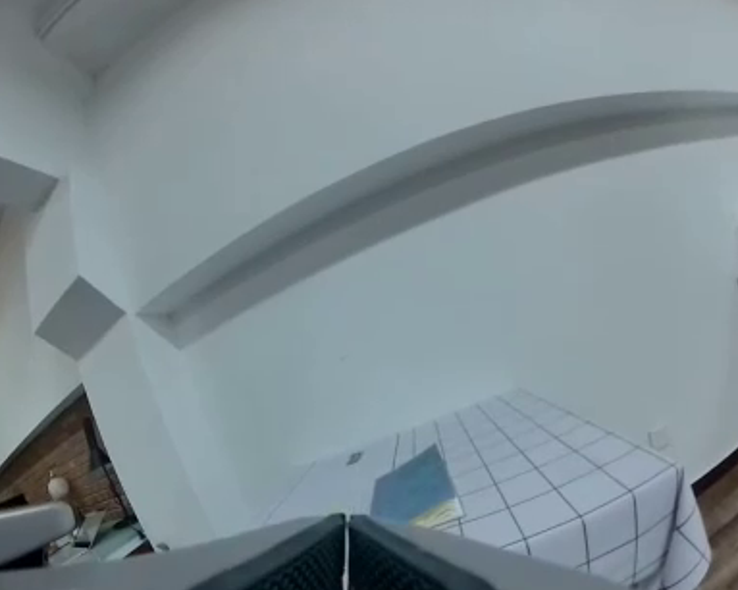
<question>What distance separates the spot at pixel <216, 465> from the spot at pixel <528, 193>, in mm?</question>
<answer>Approximately 1373 mm.</answer>
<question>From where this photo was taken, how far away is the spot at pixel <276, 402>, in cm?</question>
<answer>It's about 87.7 cm away.</answer>
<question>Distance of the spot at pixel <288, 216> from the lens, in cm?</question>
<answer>84.0 cm, roughly.</answer>
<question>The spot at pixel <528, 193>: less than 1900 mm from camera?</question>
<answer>Yes.</answer>
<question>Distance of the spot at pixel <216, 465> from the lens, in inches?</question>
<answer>Close to 32.1 in.</answer>
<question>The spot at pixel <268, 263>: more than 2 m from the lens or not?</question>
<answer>No.</answer>
